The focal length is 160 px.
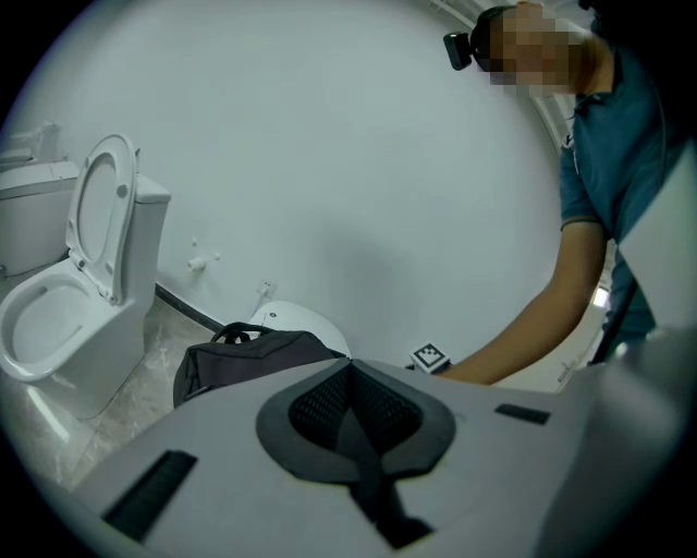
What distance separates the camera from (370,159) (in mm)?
589

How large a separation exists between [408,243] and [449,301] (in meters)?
0.471

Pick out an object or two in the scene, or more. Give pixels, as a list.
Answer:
- backpack (245, 355)

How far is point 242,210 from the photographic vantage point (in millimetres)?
599

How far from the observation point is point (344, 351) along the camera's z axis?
1.871ft

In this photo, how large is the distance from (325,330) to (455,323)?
90.1 centimetres

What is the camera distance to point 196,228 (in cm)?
58.3

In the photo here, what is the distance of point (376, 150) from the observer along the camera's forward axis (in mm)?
576

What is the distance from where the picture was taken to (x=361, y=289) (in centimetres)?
79.5

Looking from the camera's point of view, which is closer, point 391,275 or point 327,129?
point 327,129

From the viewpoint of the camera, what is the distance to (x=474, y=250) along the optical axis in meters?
0.792

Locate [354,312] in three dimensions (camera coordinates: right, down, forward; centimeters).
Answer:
(4.9, 17.4, 83.7)

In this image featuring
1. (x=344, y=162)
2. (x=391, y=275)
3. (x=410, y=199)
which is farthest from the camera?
(x=391, y=275)

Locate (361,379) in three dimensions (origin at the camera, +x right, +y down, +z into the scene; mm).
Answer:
(10, 63, 92)

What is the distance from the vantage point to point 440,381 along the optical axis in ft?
0.235

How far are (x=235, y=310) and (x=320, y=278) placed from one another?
1.572 feet

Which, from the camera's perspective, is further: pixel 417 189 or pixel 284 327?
pixel 417 189

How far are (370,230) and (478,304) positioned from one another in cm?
92.5
